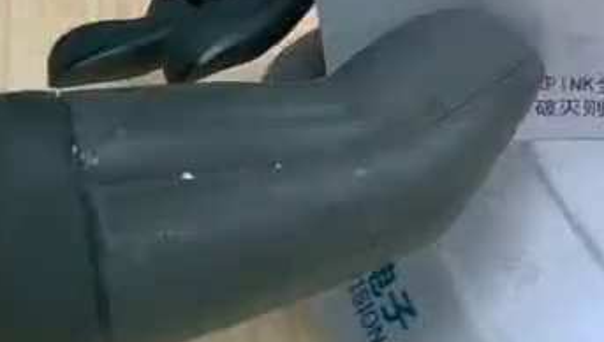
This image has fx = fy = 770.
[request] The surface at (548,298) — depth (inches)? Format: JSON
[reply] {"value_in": 3.8}
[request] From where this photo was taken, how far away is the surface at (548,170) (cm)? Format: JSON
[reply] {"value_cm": 10.6}
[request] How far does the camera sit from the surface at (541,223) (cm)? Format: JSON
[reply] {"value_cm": 10.1}
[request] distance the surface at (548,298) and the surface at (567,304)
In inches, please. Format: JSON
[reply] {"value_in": 0.1}
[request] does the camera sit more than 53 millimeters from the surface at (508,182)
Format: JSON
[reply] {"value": true}
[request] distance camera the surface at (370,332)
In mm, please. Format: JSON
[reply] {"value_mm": 106}
